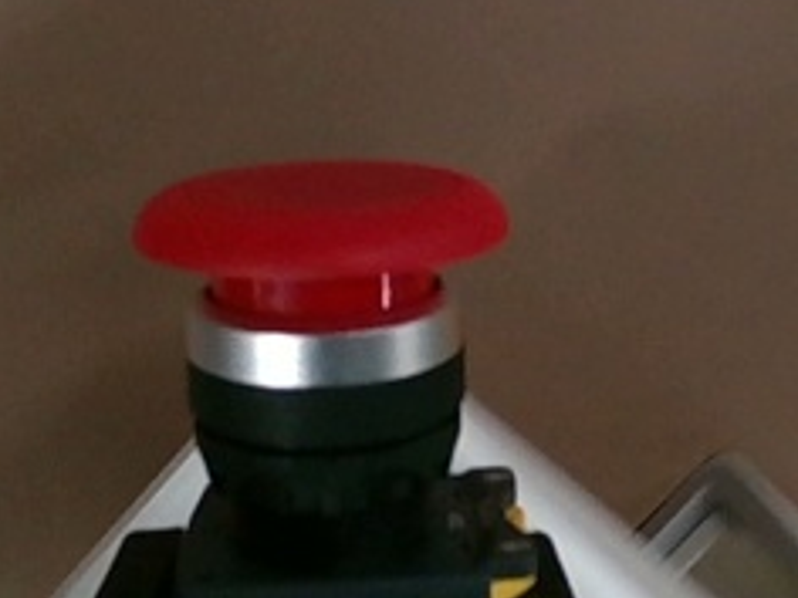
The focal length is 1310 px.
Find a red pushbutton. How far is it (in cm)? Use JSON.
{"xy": [302, 241], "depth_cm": 12.8}
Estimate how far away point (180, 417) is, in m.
0.422
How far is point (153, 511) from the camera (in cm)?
28.1
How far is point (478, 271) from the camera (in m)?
0.421
